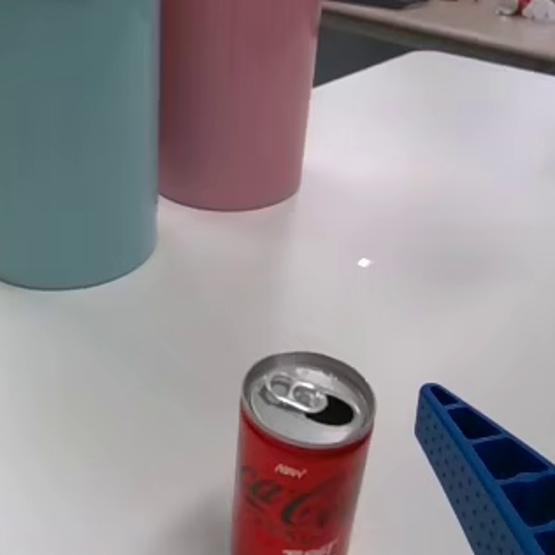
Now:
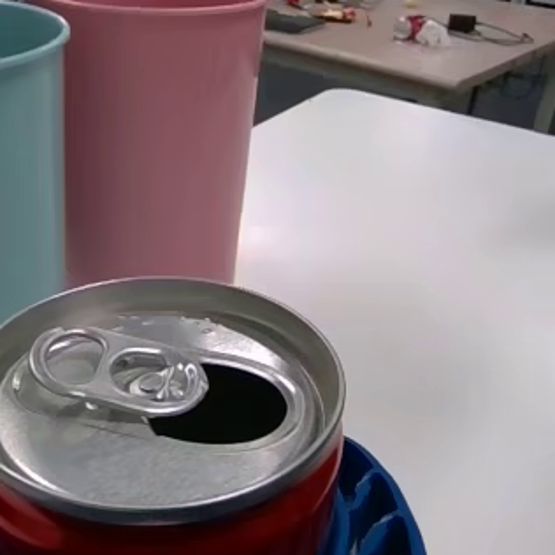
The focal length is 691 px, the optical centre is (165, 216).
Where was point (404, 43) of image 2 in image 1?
[510, 17]
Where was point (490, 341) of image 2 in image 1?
[517, 241]
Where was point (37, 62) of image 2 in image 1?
out of view
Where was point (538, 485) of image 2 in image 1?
[529, 334]
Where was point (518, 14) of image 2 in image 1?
out of view
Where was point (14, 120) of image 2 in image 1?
[123, 21]
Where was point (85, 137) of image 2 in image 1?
[177, 56]
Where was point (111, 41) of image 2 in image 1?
out of view
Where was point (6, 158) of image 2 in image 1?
[115, 49]
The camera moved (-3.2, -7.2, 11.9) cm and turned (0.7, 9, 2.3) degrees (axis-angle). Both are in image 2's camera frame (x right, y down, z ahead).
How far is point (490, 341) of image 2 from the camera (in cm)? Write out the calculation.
In image 1: (517, 241)
Lens distortion: small
With the camera's turn undone = (517, 241) rotated by (-0.7, -9, -2.3) degrees = (390, 236)
Shift in y = 236 - 341 = -105 px
Pixels from centre = 236 - 216 = 20 px
Depth = (focal length * move down - pixels from centre * move ahead) / shift = (691 * (-7.2) - 20 * 11.9) / (-105) = (-4975.2 - 238) / (-105) = -5213.2 / (-105) = 49.6 cm
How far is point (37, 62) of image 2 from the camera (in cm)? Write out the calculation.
In image 1: out of view, so can't triangulate
Depth ≈ 30.5 cm
